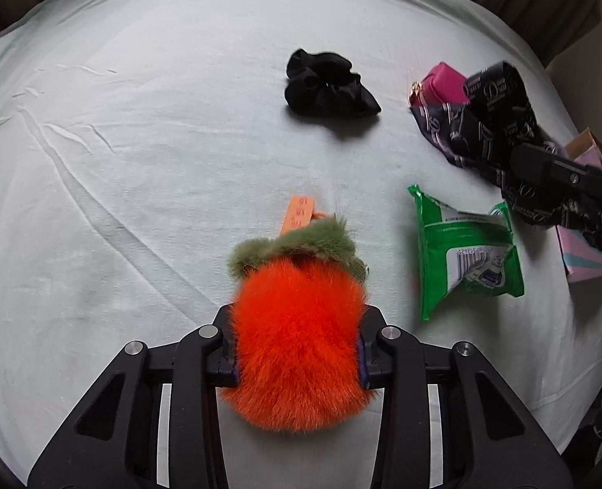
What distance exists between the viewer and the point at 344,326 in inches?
3.15

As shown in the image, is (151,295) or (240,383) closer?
(240,383)

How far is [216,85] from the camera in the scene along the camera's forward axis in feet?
0.527

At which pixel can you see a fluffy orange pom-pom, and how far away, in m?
[300,339], 0.074 m

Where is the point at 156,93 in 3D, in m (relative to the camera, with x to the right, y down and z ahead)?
(-0.114, -0.116, 0.151)

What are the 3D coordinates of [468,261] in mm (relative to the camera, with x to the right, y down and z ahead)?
(92, 11, 119)

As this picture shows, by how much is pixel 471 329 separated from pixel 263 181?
0.177m

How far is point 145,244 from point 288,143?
10.9 cm

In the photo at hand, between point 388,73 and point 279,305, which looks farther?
point 388,73

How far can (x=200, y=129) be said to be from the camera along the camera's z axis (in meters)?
0.149

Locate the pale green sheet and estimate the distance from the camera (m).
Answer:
(114, 153), 0.134 m

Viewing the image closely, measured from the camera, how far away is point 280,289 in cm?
8.1

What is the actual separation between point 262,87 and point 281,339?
0.580 feet

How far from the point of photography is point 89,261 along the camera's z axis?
0.116m

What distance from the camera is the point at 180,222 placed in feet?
0.439

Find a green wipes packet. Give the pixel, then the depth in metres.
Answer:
(466,249), 0.121 metres

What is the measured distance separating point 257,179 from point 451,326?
6.28 inches

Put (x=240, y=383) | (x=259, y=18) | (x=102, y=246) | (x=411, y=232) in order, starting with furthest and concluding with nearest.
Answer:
1. (x=259, y=18)
2. (x=411, y=232)
3. (x=102, y=246)
4. (x=240, y=383)

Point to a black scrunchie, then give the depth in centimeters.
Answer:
(329,87), 14.9 centimeters

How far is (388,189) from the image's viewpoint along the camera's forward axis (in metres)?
0.162

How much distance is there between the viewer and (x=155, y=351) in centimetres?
7.2
